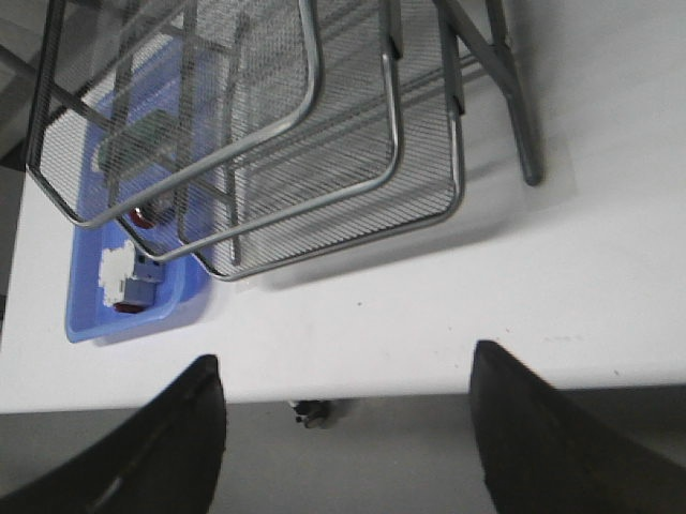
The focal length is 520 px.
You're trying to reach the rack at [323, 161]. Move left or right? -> left
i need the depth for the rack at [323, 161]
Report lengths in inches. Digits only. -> 15.6
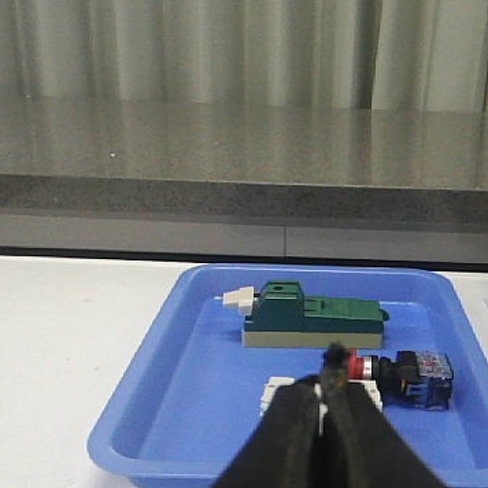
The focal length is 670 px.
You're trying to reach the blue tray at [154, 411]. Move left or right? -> left
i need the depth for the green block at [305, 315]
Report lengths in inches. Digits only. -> 21.4
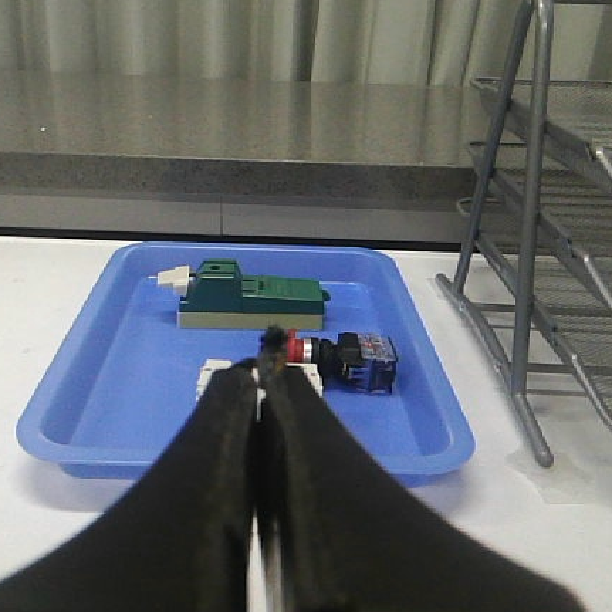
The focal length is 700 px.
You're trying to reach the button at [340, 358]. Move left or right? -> right
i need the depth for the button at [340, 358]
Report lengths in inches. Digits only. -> 18.8
